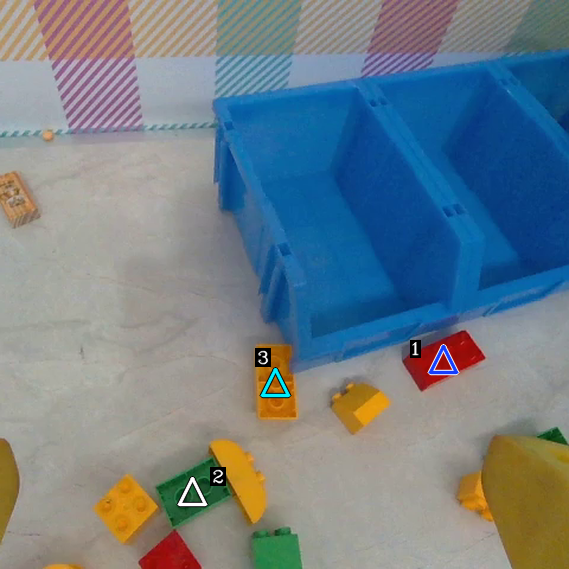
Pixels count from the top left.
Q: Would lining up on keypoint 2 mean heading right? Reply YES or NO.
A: NO.
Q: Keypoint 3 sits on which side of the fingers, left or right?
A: right
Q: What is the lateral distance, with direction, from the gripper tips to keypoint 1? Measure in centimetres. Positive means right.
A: 17.5
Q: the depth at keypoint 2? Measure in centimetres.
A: 34.3
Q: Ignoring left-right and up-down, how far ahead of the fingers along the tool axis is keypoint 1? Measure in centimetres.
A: 27.0
